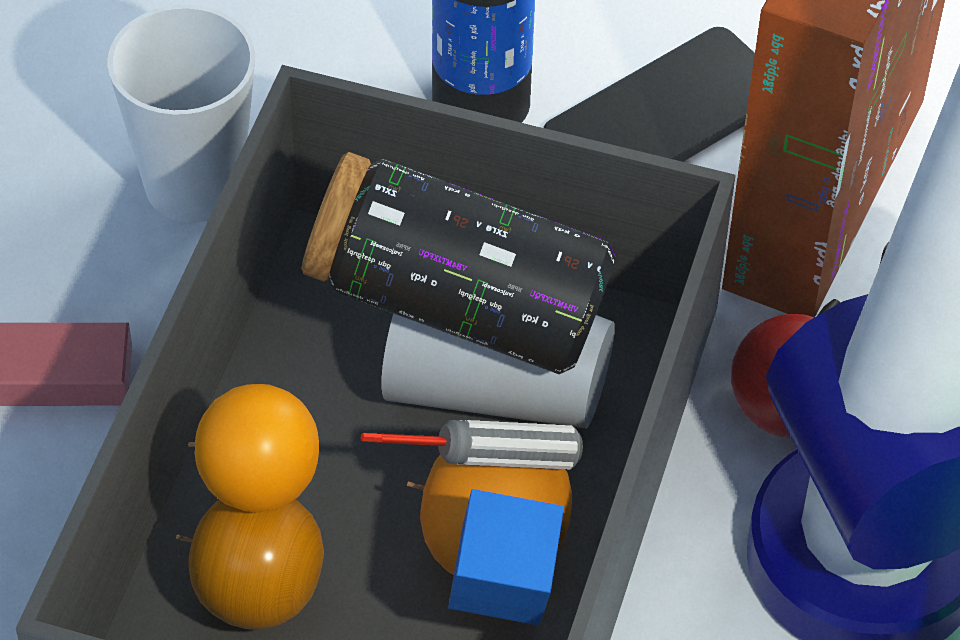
### Next, the distance between the cube at x=506, y=557 and the cup at x=184, y=77.
a: 0.4m
b: 0.6m
a

### Camera distance of the jar at x=459, y=262?
a: 1.4m
b: 2.1m
a

### how far between the jar at x=459, y=262 and the box at x=821, y=138
a: 0.2m
b: 0.1m
a

